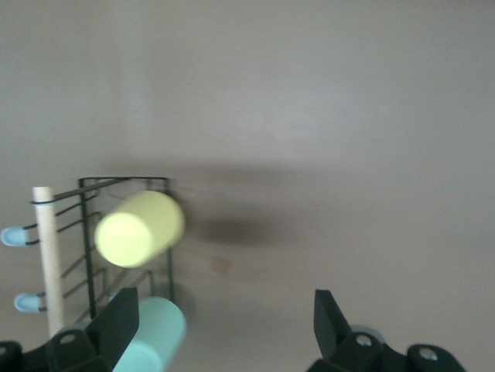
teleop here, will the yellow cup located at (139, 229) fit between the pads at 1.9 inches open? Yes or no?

no

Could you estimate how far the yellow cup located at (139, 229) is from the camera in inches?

12.0 inches

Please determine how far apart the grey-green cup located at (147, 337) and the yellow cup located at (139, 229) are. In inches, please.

5.1 inches

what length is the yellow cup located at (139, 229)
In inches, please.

4.2 inches

